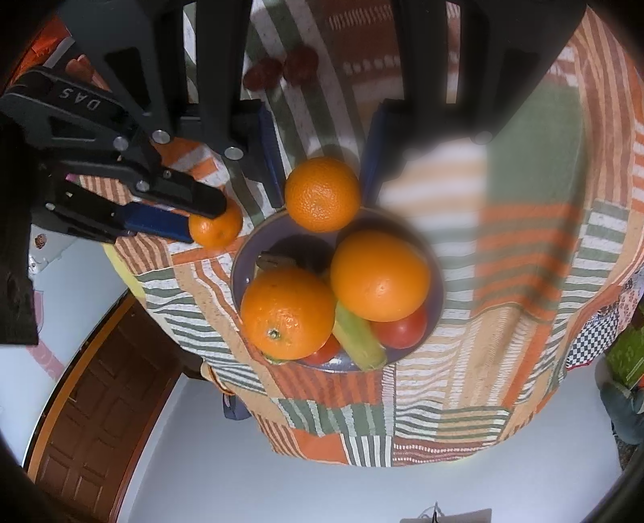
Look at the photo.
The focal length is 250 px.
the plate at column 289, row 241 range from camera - 19.8 cm
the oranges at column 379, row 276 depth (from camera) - 13.9 cm
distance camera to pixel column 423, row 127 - 6.2 cm
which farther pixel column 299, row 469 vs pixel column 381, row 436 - pixel column 299, row 469
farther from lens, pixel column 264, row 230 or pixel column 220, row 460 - pixel column 220, row 460
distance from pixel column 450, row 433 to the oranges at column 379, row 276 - 36.9 cm
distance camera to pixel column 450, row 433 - 30.1 cm
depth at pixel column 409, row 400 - 30.9 cm
